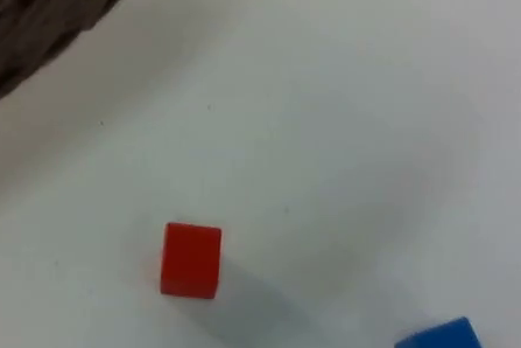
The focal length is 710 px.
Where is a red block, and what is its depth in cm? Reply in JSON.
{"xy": [192, 261], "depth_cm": 34.5}
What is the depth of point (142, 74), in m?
0.41
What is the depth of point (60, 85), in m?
0.41
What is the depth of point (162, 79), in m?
0.41
